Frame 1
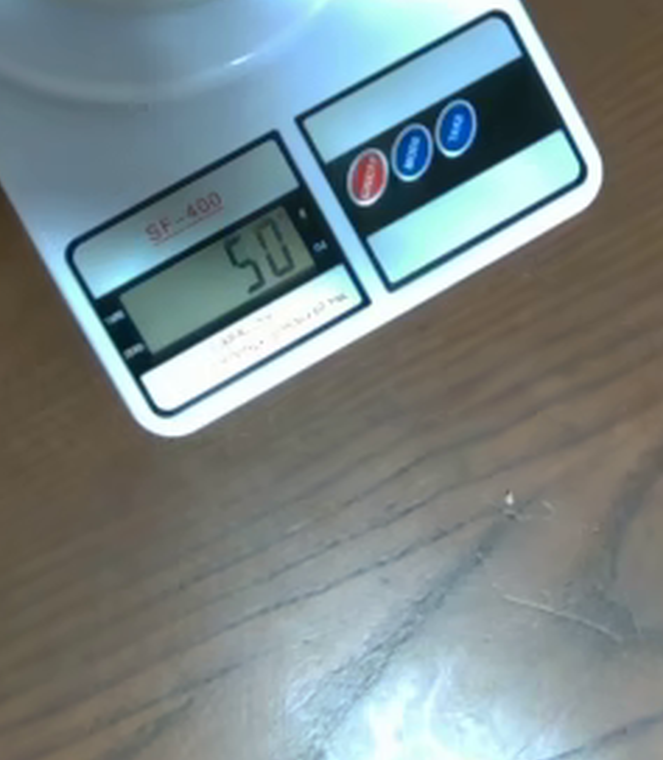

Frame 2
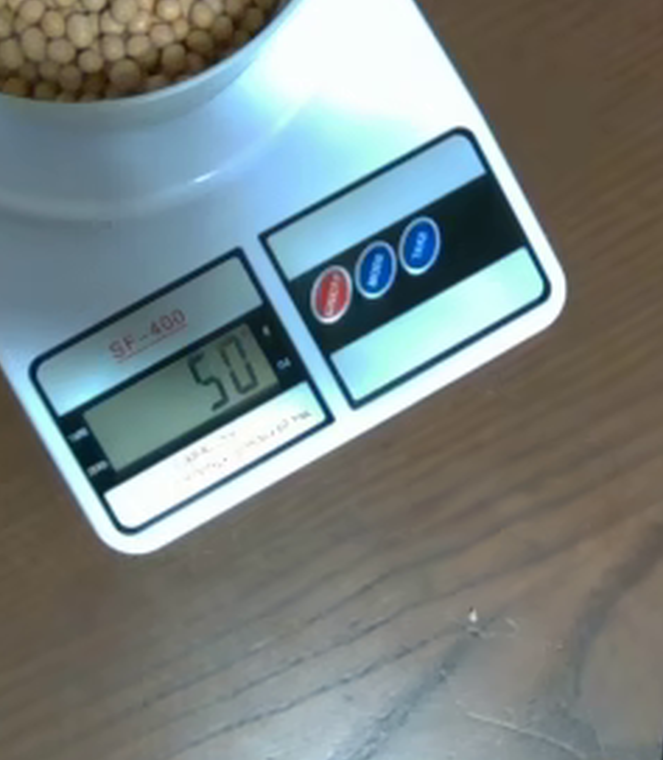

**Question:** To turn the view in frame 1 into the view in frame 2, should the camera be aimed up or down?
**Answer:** Up.

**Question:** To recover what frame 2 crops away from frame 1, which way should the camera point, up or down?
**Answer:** Down.

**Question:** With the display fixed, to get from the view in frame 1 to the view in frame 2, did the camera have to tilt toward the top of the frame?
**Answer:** Yes.

